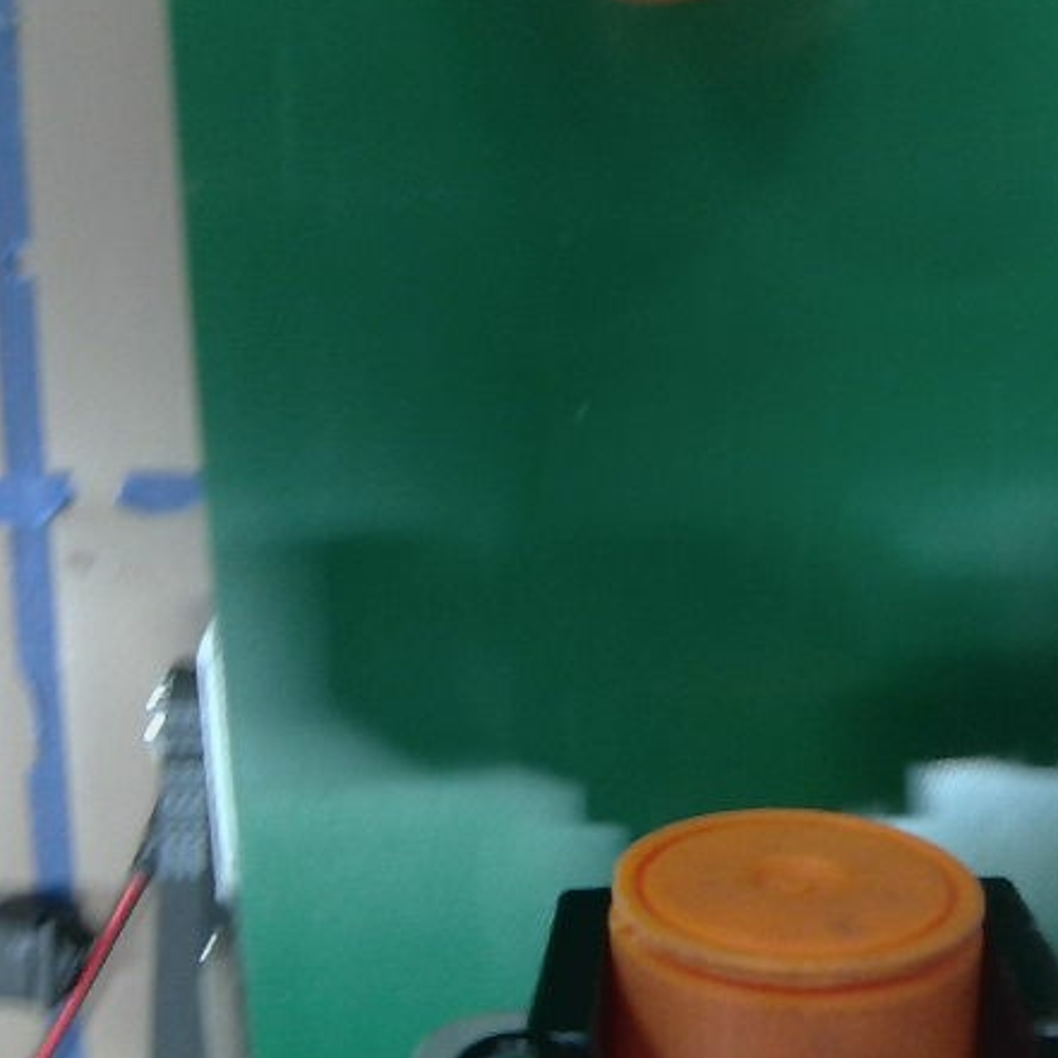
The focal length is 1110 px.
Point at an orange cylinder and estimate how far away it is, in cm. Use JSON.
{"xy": [797, 951], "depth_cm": 12.6}
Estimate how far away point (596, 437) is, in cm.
18.0
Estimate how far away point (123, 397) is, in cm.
25.4
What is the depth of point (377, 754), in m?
0.188
